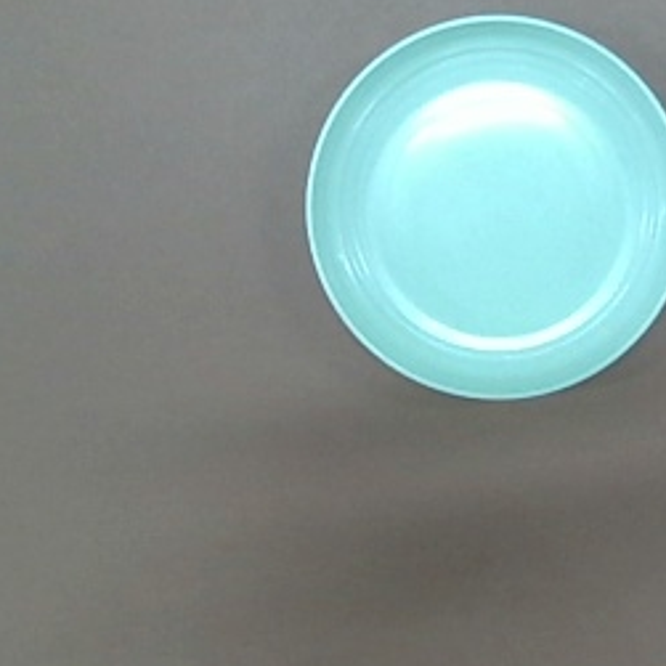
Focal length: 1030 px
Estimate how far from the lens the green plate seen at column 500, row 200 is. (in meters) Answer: About 0.549 m.
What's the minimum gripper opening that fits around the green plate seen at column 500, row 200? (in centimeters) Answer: Looks like 19.7 cm.
